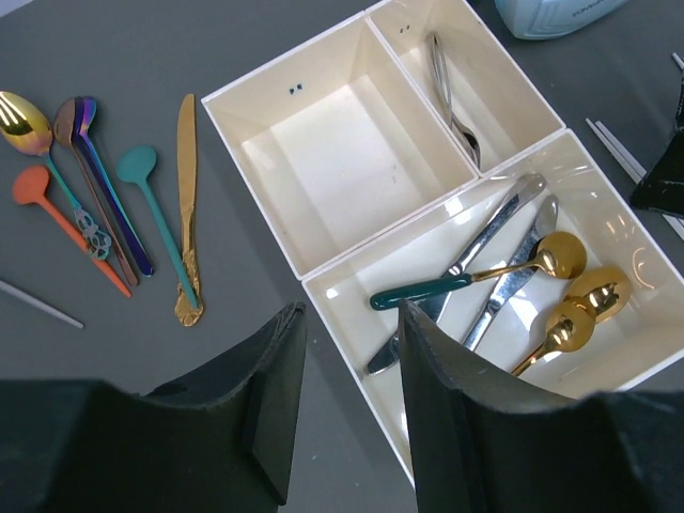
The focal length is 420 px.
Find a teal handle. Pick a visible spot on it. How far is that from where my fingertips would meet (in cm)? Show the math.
Where the fingertips would meet: pixel (350, 311), depth ≈ 14.9 cm
Teal handle: pixel (386, 299), depth ≈ 33.9 cm
Ahead = object depth - fingertip depth = 33.9 - 14.9 = 19.0 cm
Right of the fingertips ≈ 3.0 cm
Down from the fingertips ≈ 1.5 cm
Total distance = sqrt(ahead^2 + right^2 + down^2) = sqrt(19.0^2 + 3.0^2 + 1.5^2) = 19.3 cm
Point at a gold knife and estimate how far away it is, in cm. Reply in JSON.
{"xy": [188, 315], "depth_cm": 36.7}
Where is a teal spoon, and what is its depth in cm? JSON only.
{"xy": [136, 165], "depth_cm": 39.0}
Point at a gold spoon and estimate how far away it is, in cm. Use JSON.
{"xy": [561, 253], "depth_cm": 34.2}
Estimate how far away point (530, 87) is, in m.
0.31
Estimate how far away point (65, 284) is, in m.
0.38
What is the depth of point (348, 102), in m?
0.40
